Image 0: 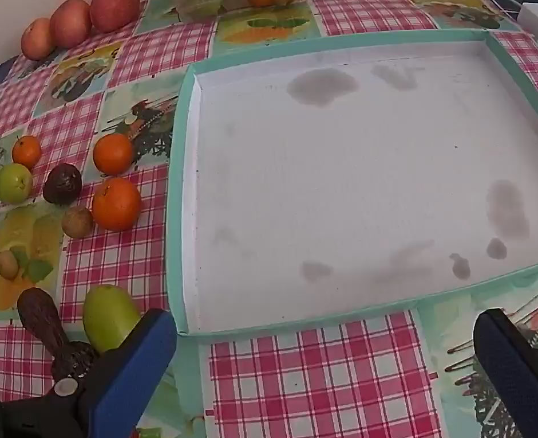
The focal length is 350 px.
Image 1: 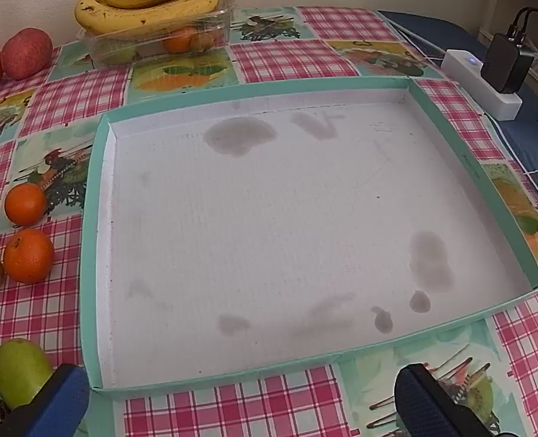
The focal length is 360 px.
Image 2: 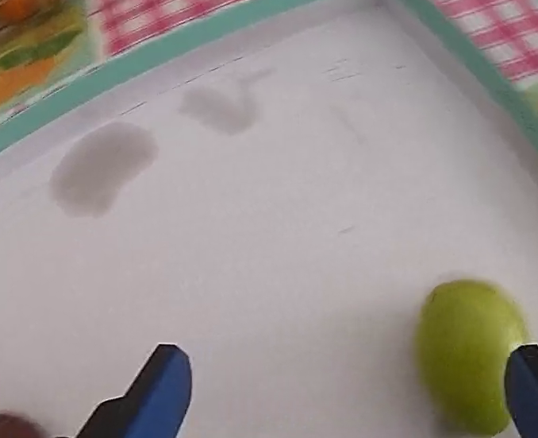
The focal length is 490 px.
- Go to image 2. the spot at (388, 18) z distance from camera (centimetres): 24.5
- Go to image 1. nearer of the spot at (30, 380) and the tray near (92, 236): spot at (30, 380)
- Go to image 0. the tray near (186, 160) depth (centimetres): 25.9
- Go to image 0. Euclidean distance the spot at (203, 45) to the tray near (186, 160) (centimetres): 16.8
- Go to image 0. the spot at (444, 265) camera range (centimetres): 19.6
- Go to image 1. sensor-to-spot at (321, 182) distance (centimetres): 27.1
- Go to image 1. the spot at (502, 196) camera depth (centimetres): 28.1
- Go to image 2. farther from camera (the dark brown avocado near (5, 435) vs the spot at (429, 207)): spot at (429, 207)
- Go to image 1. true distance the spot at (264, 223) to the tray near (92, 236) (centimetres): 11.5
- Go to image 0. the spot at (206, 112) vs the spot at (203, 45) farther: spot at (203, 45)
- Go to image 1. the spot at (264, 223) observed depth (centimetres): 24.7
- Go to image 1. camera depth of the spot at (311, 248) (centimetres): 23.7
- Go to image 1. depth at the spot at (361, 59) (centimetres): 39.1
